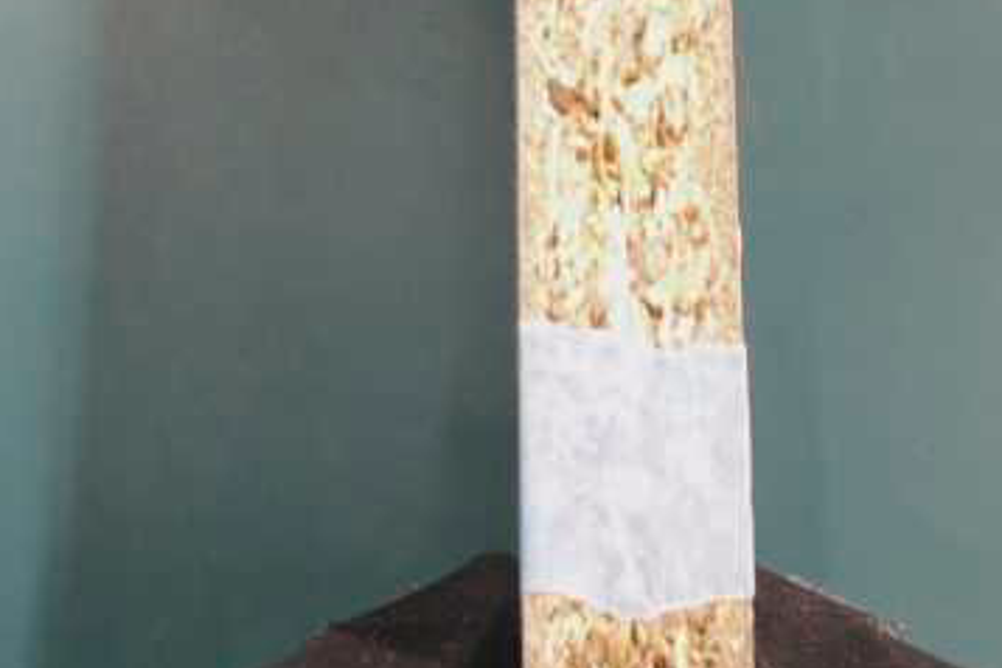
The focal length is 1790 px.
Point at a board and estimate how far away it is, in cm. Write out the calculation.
Pixel: (632, 214)
Endpoints: (521, 514), (751, 512)
Size in pixels = √((751 - 521)² + (514 - 512)²) = 230 px
True size ≈ 1.6 cm
Distance = focal length × true size / size in pixels = 1790 × 1.6 / 230 = 12.5 cm
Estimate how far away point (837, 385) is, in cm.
16.8
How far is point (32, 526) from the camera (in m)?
0.16
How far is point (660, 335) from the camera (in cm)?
12.7
